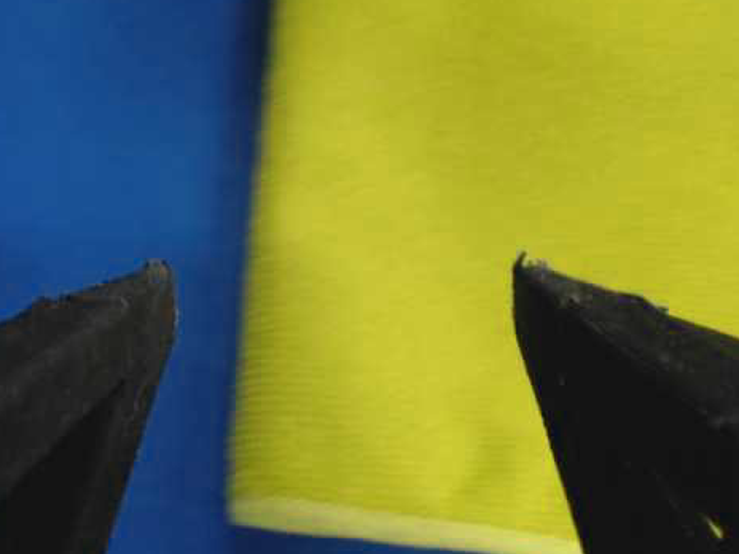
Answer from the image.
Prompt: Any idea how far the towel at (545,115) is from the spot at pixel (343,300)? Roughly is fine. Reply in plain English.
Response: The distance of the towel at (545,115) from the spot at pixel (343,300) is about 7 centimetres.

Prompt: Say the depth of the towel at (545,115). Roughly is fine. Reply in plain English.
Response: From the lens, the towel at (545,115) is about 24 centimetres away.

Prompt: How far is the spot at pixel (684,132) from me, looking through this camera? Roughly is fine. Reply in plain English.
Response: The spot at pixel (684,132) sits 24 centimetres from the camera.

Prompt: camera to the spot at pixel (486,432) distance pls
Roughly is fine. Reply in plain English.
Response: Relative to the camera, the spot at pixel (486,432) sits at a depth of 22 centimetres.

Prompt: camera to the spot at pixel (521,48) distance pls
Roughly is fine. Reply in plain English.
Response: The depth of the spot at pixel (521,48) is 24 centimetres.

